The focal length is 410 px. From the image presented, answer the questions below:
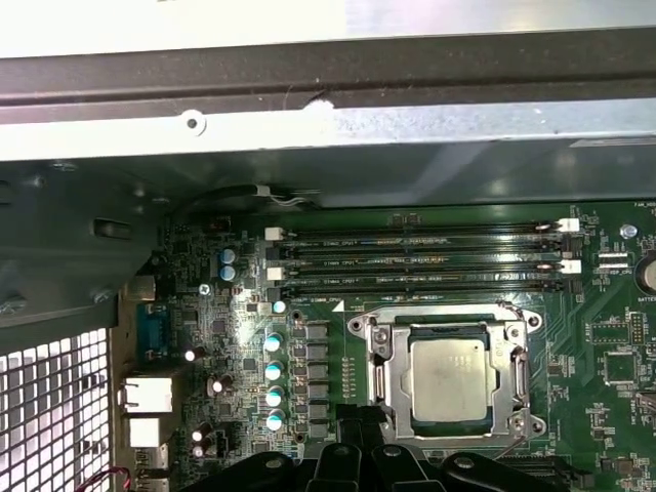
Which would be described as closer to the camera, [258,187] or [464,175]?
[464,175]

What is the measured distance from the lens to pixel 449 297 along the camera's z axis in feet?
0.71

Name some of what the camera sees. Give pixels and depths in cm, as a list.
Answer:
- cpu cover (382, 374): 21.2 cm

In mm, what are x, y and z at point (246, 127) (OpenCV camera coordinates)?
(-14, -22, 73)

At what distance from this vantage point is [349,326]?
0.22 meters

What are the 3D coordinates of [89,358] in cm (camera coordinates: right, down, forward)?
(-10.2, 4.6, 17.4)

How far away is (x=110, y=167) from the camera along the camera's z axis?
126mm

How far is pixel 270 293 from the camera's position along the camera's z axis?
0.666 ft

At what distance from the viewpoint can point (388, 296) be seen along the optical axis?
218mm

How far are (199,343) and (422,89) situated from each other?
0.19 m

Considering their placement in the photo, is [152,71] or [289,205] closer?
[152,71]

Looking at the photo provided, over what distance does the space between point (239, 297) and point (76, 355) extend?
81 millimetres

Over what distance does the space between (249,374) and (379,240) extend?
0.10 m

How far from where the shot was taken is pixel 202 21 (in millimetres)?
72

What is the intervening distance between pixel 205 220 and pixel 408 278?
0.376 feet

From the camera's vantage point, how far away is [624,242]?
21.5cm

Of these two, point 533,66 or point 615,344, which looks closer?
point 533,66

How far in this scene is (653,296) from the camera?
0.700ft
